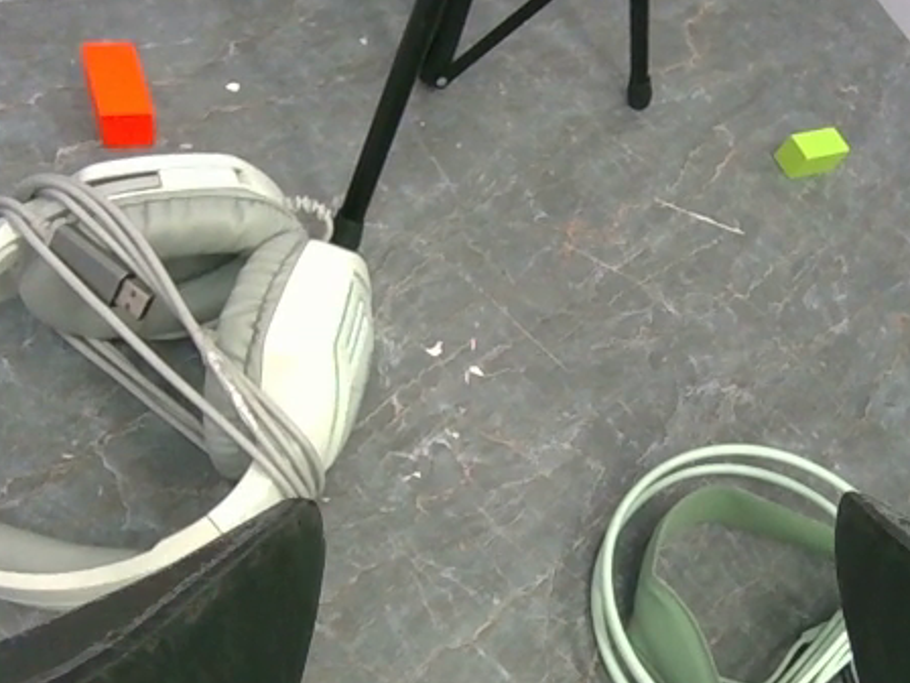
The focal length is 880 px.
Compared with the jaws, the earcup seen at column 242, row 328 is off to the left.
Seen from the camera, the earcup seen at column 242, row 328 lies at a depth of 348mm.
